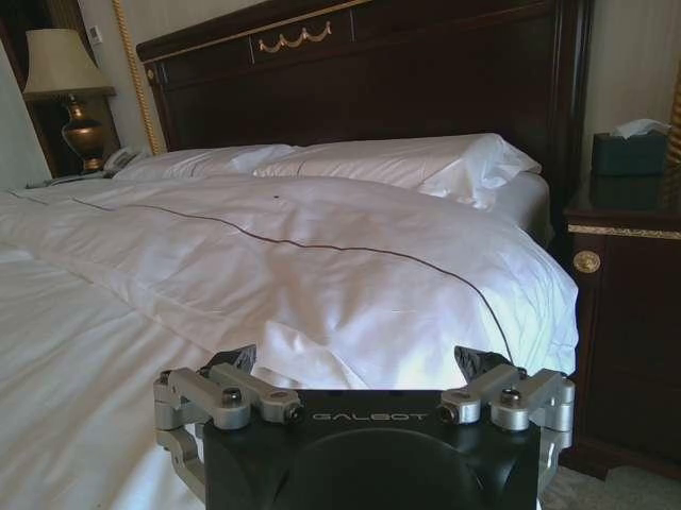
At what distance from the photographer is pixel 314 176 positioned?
0.852 meters

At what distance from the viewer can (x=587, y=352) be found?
816 millimetres

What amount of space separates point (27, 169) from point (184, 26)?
217.4 cm

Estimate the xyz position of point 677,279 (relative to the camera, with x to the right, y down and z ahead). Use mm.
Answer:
(571, 35, 689)

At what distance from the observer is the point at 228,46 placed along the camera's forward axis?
172.3 cm

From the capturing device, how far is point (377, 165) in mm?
1033

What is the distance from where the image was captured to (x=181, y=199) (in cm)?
85.7

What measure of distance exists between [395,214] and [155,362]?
0.372 meters

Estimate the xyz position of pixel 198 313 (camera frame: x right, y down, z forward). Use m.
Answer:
(-0.157, 0.063, 0.478)

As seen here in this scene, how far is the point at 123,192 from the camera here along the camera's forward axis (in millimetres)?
1031

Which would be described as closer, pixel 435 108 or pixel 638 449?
pixel 638 449

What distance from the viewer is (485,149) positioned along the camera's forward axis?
3.376 feet

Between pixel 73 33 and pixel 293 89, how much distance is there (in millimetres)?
1392

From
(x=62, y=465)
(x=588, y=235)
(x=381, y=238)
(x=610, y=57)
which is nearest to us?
(x=62, y=465)

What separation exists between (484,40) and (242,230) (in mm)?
953

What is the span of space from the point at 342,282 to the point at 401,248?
0.094m

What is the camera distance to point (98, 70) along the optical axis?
2.243 m

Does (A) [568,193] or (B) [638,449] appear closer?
(B) [638,449]

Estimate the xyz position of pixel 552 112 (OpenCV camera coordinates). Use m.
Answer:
(0.591, -0.401, 1.124)

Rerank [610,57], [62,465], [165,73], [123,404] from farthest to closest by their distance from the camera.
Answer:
1. [165,73]
2. [610,57]
3. [123,404]
4. [62,465]

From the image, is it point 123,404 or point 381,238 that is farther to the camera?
point 381,238

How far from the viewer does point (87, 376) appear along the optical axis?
41.5cm

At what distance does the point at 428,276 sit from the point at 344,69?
4.059 ft
